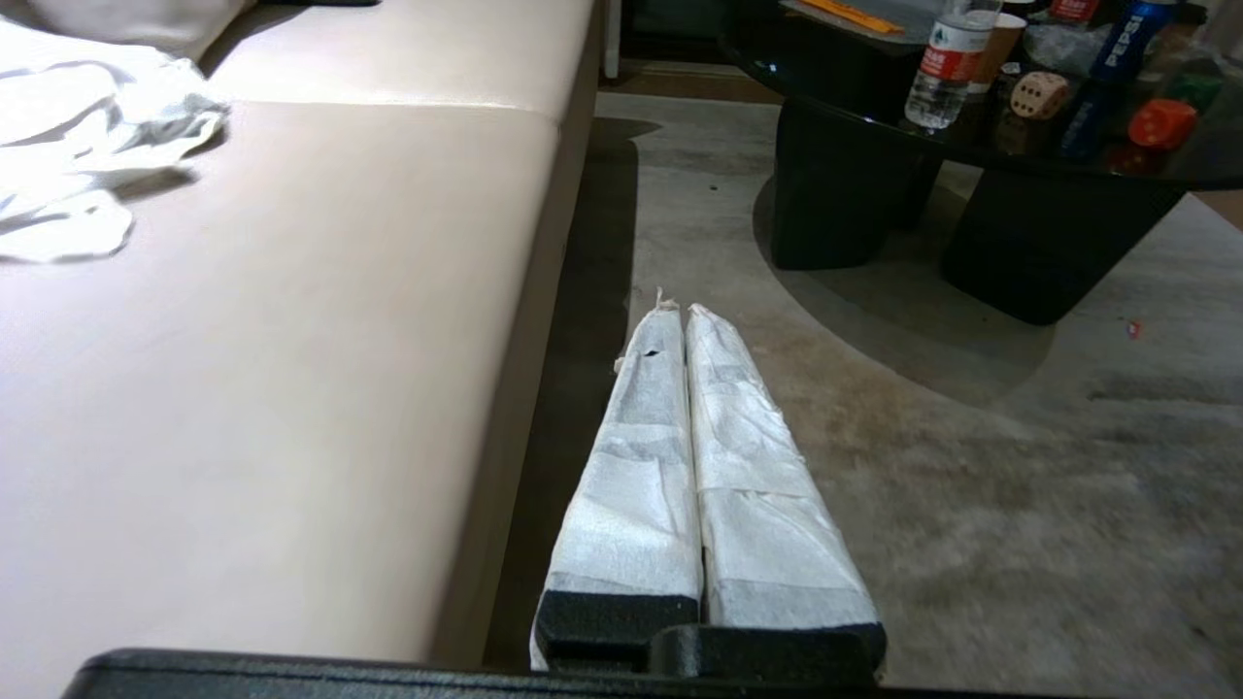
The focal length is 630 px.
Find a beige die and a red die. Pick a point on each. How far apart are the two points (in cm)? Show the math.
Beige die: at (1042, 90), depth ≈ 83.8 cm
Red die: at (1162, 124), depth ≈ 78.6 cm
Offset across the image ≈ 13.4 cm
Depth offset = 83.8 - 78.6 = 5.2 cm
Total distance = √(offset across the image² + depth offset²) = √(13.4² + 5.2²) = 14.4 cm
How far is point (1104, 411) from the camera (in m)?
1.071
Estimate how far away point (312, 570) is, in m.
0.321
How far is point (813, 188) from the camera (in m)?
1.179
